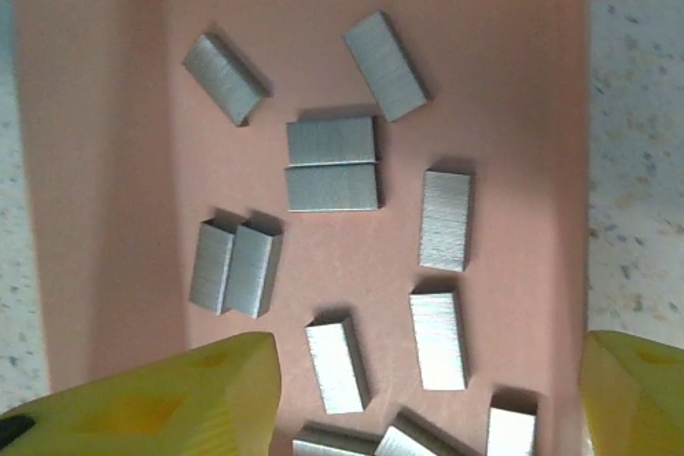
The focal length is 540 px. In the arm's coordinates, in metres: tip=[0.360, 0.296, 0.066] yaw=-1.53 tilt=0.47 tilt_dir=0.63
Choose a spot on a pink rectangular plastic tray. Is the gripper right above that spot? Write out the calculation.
Pink rectangular plastic tray: pixel (573, 99)
Going straight down, the gripper lands at: (480, 277)
Offset right in the image ≈ 0.023 m
Offset up in the image ≈ 0.046 m
Image right, in the arm's axes = (cos(yaw), sin(yaw)) = (cos(-1.53), sin(-1.53)) = (0.041, -0.999)
Image up, in the arm's axes = (-sin(yaw), cos(yaw)) = (0.999, 0.041)
Move = offset right × image right + offset up × image up = 0.023 × (0.041, -0.999) + 0.046 × (0.999, 0.041) = (0.047, -0.021) m
Goal = tip + move = (0.360, 0.296) + (0.047, -0.021) = (0.407, 0.275) m
Length of the move = √(0.047² + (-0.021)²) = 0.051 m
Lined up (within 0.02 m)? 0.051 ≥ 0.02, so no
